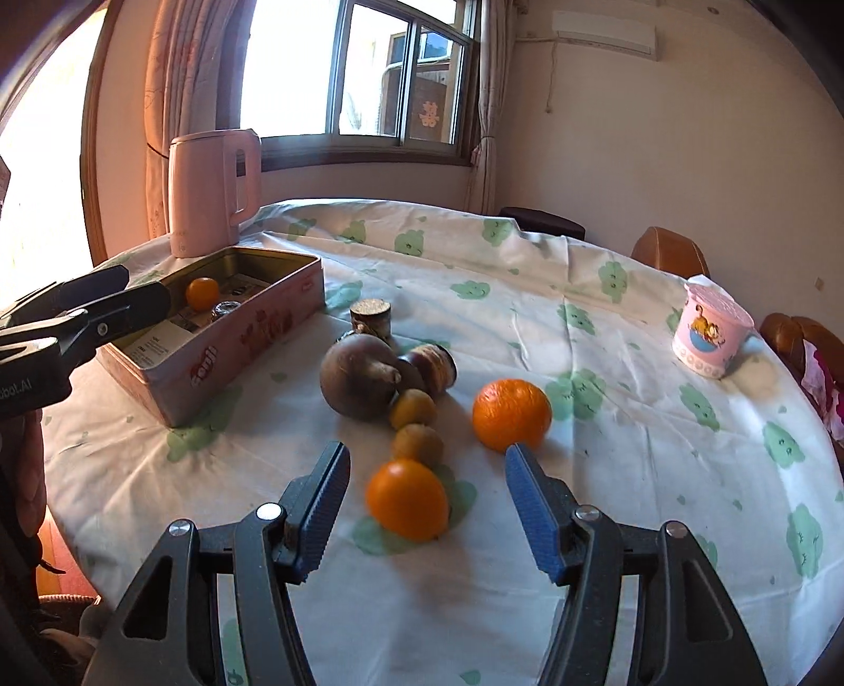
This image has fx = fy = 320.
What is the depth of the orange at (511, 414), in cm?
18.0
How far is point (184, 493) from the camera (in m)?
0.129
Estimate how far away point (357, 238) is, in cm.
45.0
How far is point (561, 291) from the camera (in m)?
0.382
